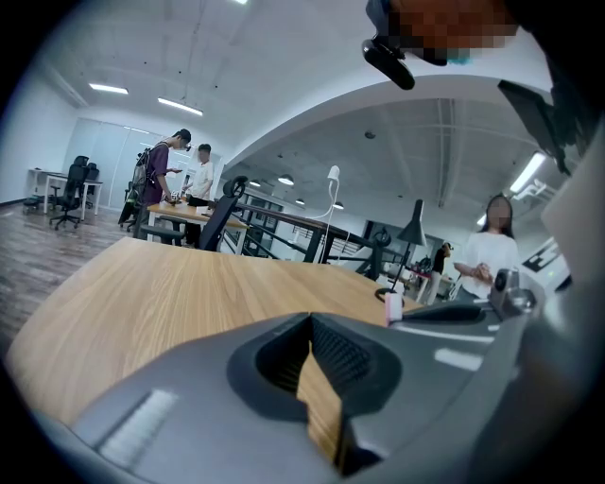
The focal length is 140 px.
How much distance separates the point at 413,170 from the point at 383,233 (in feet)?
10.68

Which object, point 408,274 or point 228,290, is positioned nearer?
point 228,290

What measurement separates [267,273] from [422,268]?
146.30 inches

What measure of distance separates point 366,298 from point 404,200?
197.77 inches

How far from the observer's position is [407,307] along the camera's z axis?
0.51m

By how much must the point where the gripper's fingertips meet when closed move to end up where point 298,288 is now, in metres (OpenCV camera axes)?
(-0.030, 0.101, 0.338)

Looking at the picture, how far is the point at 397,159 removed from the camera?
2872 mm

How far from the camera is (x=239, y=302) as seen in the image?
283 millimetres

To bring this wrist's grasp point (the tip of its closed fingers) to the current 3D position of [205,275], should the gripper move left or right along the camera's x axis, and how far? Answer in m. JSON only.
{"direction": "left", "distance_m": 0.272}

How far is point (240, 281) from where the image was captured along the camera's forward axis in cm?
37.3

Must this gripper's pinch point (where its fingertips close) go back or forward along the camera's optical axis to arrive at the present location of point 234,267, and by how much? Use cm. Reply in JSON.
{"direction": "forward", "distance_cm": 32.8}

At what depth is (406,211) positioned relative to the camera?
409.6 cm

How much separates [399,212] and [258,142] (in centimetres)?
453.5

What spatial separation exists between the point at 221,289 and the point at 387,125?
3411 mm

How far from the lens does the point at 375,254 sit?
1.11m

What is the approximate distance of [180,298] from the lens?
0.707 ft

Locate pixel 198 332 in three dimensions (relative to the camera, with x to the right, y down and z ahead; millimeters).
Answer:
(-166, 143, 170)

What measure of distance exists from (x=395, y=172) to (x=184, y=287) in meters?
4.69

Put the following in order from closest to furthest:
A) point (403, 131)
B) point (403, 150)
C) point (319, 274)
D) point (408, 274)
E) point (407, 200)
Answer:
1. point (319, 274)
2. point (408, 274)
3. point (403, 131)
4. point (403, 150)
5. point (407, 200)

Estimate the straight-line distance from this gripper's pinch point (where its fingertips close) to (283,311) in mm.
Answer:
229

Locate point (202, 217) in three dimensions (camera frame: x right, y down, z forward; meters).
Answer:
(-0.920, -0.211, 1.115)

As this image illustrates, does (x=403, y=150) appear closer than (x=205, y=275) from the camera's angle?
No

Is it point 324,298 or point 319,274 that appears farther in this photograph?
point 319,274

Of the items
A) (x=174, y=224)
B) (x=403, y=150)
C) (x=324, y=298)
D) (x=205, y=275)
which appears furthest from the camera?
(x=403, y=150)

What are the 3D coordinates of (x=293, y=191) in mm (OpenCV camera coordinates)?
(-474, -2046, 5644)

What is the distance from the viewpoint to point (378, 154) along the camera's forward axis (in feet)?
9.78

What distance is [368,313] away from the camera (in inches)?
15.82
